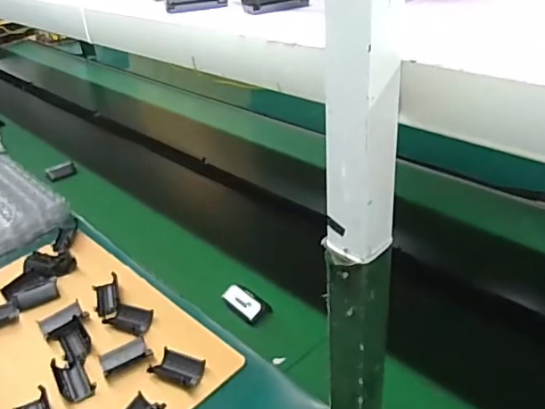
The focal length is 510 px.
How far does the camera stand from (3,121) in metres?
1.60

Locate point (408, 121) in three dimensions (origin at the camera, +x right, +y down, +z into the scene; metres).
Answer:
(0.102, -0.063, 0.382)

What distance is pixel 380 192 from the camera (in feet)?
1.32

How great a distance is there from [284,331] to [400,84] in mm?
499

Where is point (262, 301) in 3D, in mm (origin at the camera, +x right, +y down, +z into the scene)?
(-17, 153, 811)

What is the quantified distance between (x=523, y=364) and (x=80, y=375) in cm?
66.2

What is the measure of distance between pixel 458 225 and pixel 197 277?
0.47 metres

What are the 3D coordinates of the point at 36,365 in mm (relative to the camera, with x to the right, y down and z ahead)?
(-337, 228, 721)

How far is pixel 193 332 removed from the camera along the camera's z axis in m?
0.75

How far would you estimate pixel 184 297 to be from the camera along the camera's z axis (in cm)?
83.9

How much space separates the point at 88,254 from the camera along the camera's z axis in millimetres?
934

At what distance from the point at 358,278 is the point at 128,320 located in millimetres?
477

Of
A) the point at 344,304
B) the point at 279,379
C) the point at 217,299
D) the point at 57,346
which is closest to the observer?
the point at 344,304

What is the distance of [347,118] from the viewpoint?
1.218ft

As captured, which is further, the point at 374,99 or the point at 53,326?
the point at 53,326

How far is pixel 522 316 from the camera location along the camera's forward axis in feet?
2.64

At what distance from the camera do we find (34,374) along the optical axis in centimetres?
70.5

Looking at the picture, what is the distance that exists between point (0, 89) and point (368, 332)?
2137 millimetres

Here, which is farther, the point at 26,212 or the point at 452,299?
the point at 26,212

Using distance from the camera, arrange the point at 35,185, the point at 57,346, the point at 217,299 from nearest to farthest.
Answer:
the point at 57,346 → the point at 217,299 → the point at 35,185

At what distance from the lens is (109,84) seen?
222.6 centimetres

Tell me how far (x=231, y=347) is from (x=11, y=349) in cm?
33.7

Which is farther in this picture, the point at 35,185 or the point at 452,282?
the point at 35,185
